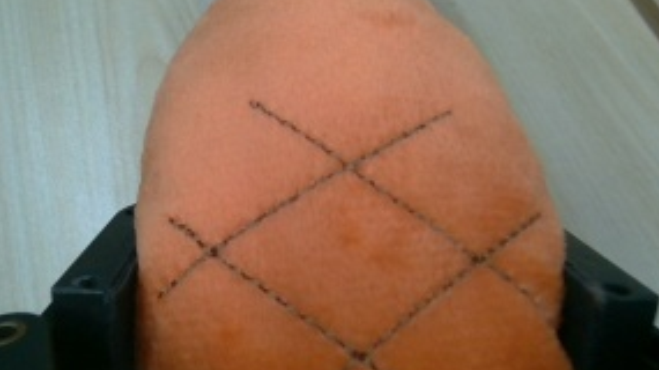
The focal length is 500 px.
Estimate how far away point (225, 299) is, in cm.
6.4
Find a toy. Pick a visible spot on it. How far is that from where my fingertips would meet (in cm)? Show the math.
Where the fingertips would meet: pixel (316, 223), depth ≈ 11.2 cm
Toy: pixel (343, 183), depth ≈ 6.5 cm
Ahead = object depth − fingertip depth = 6.5 − 11.2 = -4.7 cm
Right of the fingertips ≈ 0.0 cm
Down from the fingertips ≈ -0.8 cm
Total distance = √(ahead² + right² + down²) = √((-4.7)² + 0.0² + (-0.8)²) = 4.8 cm
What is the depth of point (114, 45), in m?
0.158
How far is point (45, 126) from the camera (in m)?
0.151
